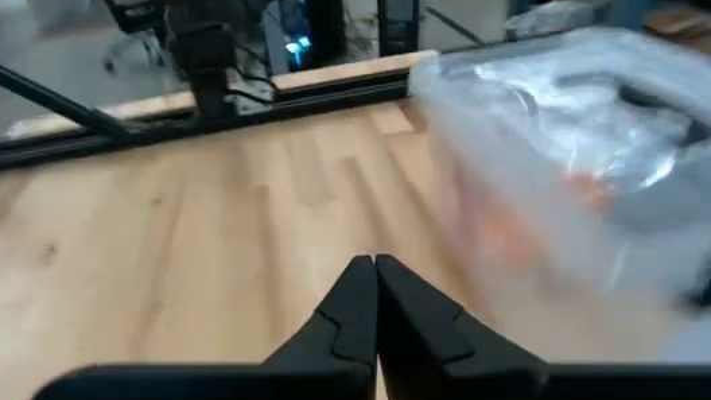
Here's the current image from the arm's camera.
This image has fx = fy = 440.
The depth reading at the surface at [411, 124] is 61.5 cm.
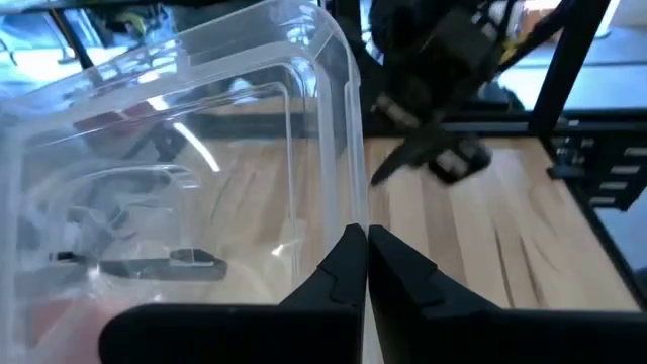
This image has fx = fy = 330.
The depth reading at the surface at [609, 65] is 216.4 cm.
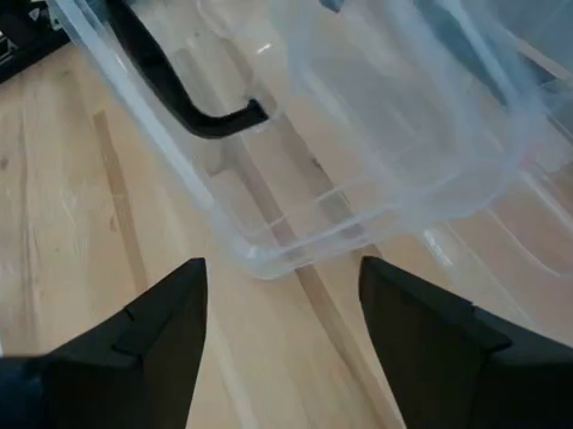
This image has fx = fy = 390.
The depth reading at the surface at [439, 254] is 26.4 cm.
